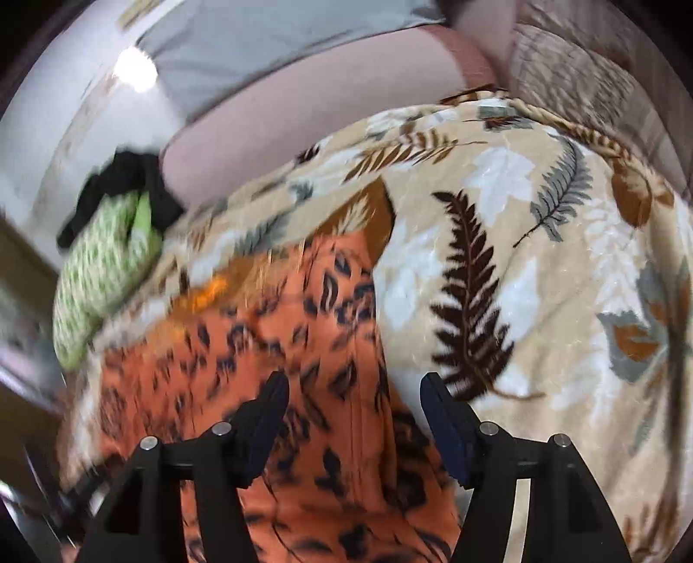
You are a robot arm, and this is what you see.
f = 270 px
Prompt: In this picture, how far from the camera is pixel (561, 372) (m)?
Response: 0.134 m

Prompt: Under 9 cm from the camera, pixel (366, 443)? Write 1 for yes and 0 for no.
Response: 0

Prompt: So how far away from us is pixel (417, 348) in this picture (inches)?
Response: 7.6 in

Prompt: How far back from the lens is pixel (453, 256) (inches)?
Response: 8.7 in

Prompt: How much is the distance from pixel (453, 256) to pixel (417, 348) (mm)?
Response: 90 mm

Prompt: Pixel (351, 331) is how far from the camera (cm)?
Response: 20.1 cm

